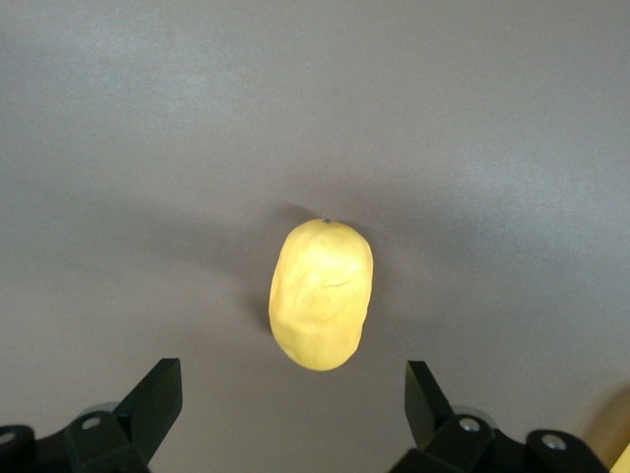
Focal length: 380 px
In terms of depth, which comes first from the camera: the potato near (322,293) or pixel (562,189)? the potato near (322,293)
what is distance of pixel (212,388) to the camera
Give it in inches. about 10.6 in
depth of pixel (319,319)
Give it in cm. about 20.1 cm
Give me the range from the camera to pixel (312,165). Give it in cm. about 23.4 cm
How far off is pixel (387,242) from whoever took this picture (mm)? about 245 mm
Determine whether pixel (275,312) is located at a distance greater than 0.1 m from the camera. yes
